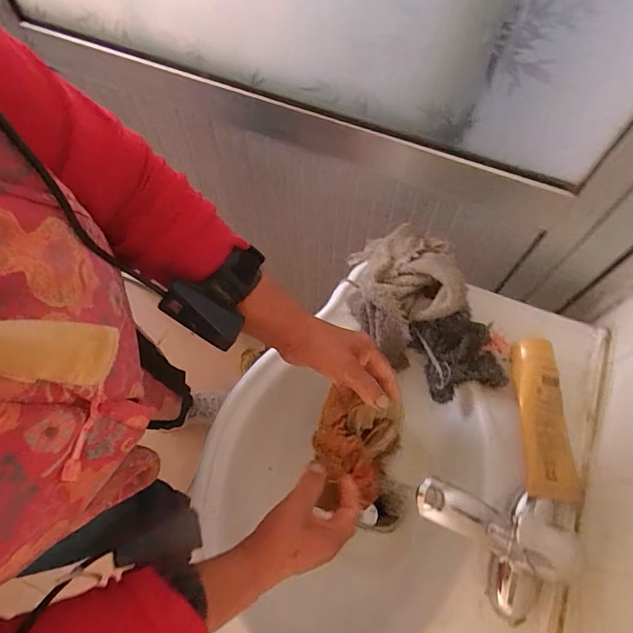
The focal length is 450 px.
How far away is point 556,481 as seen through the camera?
0.504 m

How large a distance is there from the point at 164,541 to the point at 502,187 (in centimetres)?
51.5

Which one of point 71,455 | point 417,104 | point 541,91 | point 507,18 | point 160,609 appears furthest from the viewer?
point 417,104

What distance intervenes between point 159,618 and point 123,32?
0.657 metres

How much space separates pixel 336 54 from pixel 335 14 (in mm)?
42

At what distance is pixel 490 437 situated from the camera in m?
0.543

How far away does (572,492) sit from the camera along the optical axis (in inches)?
19.82

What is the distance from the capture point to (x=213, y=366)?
1272 millimetres

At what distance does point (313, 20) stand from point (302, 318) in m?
0.313

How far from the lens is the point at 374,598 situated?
1.692 feet

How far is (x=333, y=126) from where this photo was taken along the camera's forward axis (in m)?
0.570

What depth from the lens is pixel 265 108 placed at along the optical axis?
0.591 meters

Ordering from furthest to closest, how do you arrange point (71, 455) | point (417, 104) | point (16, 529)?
point (417, 104)
point (71, 455)
point (16, 529)

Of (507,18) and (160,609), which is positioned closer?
(160,609)

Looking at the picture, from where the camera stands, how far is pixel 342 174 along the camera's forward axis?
63.3 centimetres

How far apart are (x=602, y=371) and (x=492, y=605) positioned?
1.013ft

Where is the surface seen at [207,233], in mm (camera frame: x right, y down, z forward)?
(-97, -73, 398)

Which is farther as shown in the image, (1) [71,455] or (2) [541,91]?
(2) [541,91]

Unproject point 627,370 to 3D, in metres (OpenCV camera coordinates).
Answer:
(0.354, 0.062, 0.527)

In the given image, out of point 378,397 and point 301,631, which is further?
point 301,631

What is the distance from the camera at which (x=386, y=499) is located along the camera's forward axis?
2.087 feet

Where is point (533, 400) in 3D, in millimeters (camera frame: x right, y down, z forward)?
(249, 97, 527)

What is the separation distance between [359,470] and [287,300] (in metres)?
0.194
